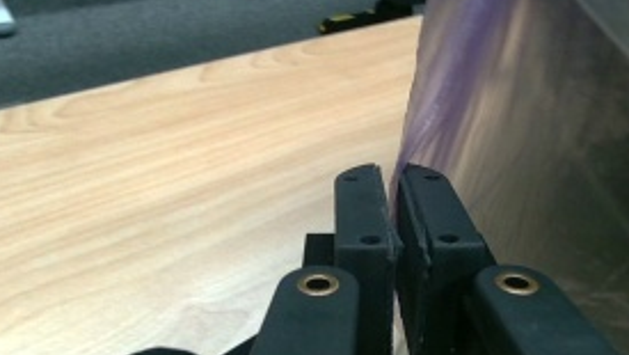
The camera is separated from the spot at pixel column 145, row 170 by 11.2 inches.
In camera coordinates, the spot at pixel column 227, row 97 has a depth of 13.4 inches.
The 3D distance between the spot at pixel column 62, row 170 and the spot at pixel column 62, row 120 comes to 1.7 inches.
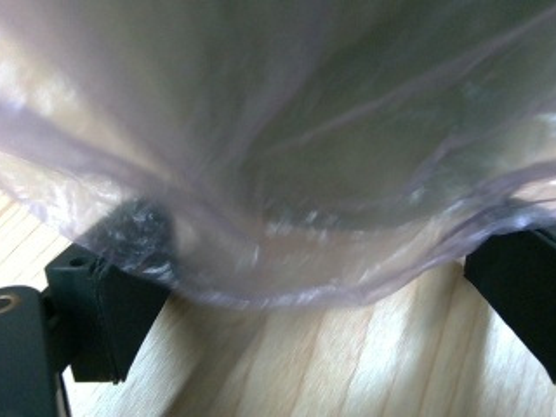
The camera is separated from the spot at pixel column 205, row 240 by 3.4 inches.
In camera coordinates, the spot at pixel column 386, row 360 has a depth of 3.5 inches.
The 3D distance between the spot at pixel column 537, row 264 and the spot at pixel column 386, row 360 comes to 1.6 inches.
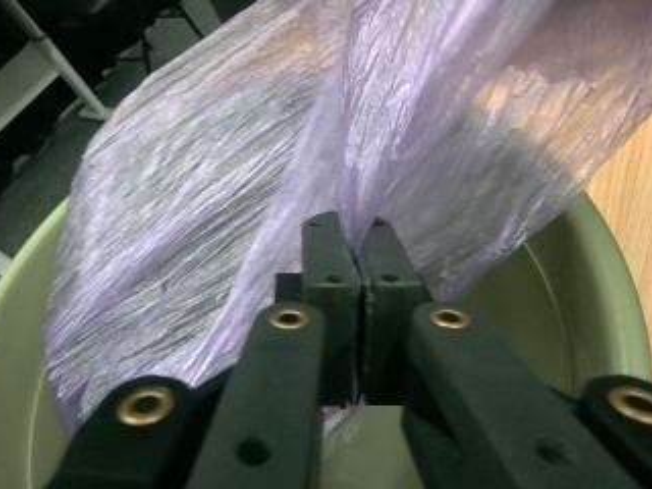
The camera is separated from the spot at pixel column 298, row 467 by 1.9 inches.
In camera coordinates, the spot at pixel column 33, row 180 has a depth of 70.6 inches.
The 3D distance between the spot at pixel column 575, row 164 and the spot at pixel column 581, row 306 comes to 1.6 inches.
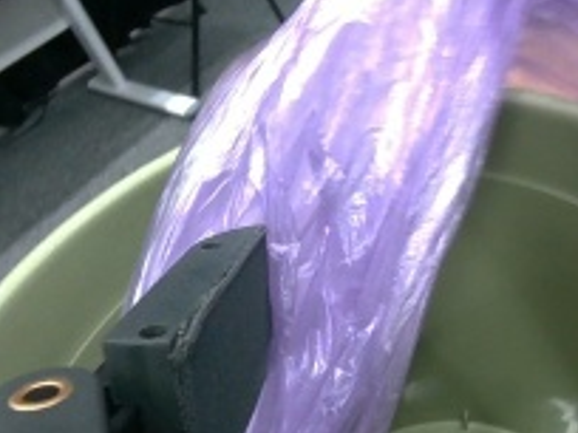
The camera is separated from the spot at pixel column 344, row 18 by 4.9 inches.
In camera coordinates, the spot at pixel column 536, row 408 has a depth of 10.7 inches.
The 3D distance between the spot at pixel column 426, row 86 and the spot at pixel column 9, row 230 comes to 71.5 inches.
